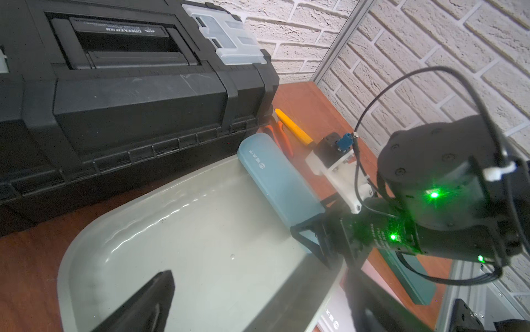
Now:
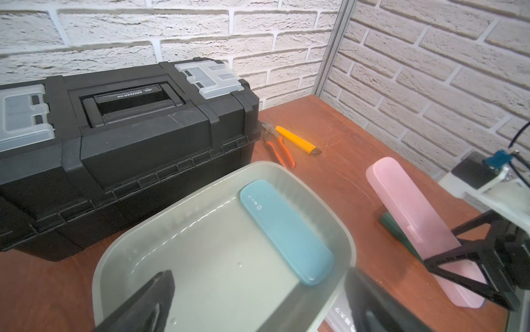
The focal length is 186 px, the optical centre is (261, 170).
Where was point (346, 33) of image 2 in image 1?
[360, 26]
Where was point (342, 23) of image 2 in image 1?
[360, 14]
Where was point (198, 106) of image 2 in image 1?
[216, 72]
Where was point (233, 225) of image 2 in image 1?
[228, 212]
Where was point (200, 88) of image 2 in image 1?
[218, 48]
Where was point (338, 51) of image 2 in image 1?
[347, 43]
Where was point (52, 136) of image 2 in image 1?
[4, 68]
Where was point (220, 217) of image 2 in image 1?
[214, 202]
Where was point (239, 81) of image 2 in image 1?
[261, 52]
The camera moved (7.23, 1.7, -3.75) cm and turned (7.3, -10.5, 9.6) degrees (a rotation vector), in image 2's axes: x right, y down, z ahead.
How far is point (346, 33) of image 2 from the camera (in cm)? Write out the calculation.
Same point in image 1: (360, 26)
Lens distortion: small, but non-square pixels can throw off triangulation
Depth ~ 64.1 cm
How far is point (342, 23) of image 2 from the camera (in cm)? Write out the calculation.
Same point in image 1: (360, 14)
Lens distortion: small, but non-square pixels can throw off triangulation
Depth ~ 62.5 cm
